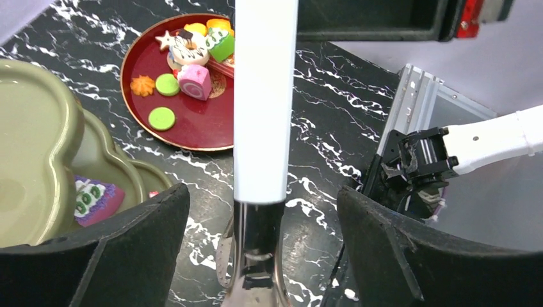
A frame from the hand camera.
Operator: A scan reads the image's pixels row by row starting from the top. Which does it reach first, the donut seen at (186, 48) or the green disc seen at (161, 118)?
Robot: The donut
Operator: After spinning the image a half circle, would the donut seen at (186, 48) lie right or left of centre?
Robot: Right
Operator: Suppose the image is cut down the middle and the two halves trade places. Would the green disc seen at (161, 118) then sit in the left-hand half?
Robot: No
